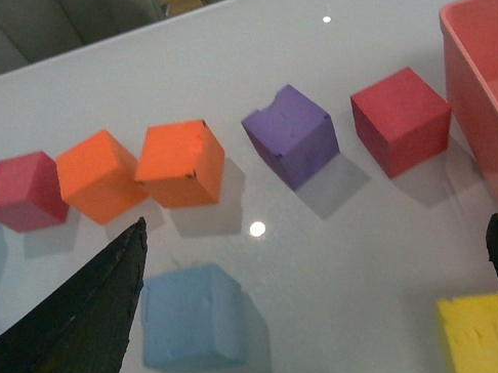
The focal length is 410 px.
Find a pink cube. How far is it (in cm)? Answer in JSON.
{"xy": [401, 115], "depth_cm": 33.3}
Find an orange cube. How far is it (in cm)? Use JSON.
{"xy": [181, 159], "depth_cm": 37.0}
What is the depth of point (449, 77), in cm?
35.7
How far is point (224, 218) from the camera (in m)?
0.397
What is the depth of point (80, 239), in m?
0.429
